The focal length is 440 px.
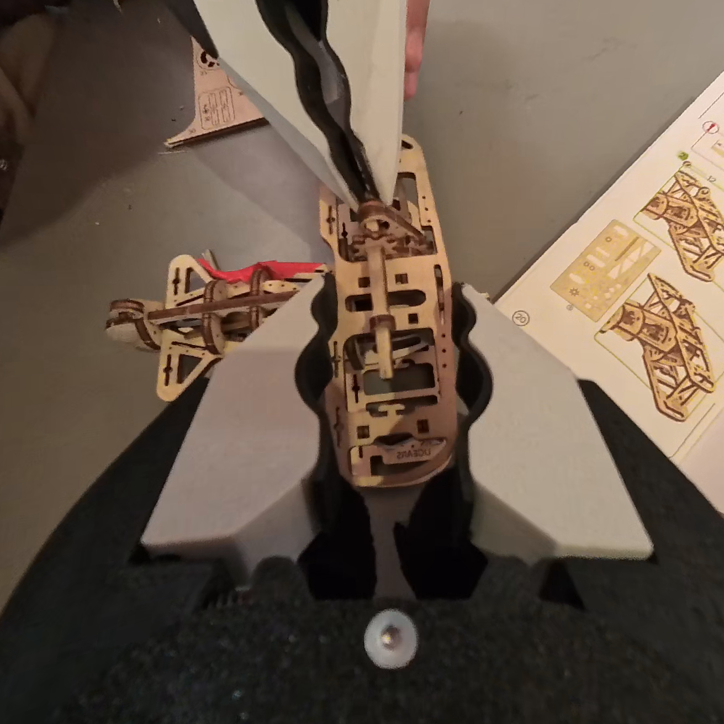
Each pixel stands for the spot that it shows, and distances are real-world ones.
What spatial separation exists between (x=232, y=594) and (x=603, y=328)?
149 mm

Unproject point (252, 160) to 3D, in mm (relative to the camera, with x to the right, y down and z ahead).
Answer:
(-56, -106, 231)

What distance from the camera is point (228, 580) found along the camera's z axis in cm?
6.7

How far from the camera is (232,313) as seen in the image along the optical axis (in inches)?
6.76

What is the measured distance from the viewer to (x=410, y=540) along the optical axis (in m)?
0.168

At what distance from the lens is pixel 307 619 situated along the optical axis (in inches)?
2.13

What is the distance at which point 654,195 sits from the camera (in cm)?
16.6

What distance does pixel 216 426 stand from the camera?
0.086m

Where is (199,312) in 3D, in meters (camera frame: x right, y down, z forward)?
(-0.056, -0.018, 0.162)

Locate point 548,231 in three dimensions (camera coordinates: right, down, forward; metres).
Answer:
(0.085, -0.060, 0.191)

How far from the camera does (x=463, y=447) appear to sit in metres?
0.078

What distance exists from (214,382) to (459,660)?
6.8 centimetres

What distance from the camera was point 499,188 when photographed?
0.661ft

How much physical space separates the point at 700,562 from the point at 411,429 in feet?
0.269

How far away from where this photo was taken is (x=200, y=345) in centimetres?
16.9
